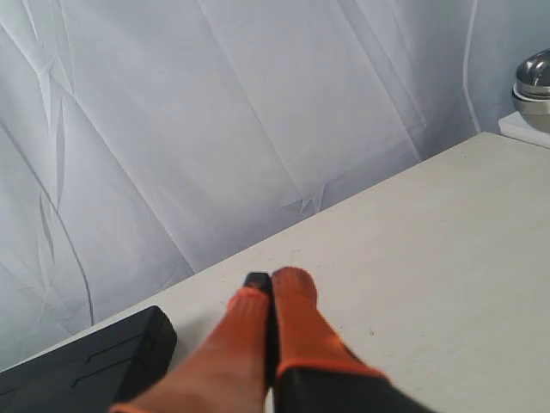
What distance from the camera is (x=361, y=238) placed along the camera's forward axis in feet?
1.85

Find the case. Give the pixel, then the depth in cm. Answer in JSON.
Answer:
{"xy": [85, 370], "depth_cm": 48.6}

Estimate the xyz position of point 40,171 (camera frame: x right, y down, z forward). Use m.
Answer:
(-0.372, -0.028, 0.682)

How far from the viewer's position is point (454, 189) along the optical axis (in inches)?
22.10

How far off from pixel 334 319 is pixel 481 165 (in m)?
0.31

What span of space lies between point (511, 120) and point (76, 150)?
2.176ft

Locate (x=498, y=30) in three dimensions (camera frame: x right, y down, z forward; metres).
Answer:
(0.364, -0.256, 0.691)

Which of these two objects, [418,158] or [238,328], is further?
[418,158]

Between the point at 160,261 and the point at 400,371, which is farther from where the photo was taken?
the point at 160,261

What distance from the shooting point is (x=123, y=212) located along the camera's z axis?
717mm

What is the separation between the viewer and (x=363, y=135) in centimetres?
71.9

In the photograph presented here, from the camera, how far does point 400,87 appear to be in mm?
702

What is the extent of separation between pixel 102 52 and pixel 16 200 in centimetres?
28.6

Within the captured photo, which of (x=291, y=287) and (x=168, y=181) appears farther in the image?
(x=168, y=181)

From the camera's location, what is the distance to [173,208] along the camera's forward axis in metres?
0.72

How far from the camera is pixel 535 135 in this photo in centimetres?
56.9

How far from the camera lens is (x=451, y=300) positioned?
0.40m

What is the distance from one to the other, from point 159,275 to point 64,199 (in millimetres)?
204
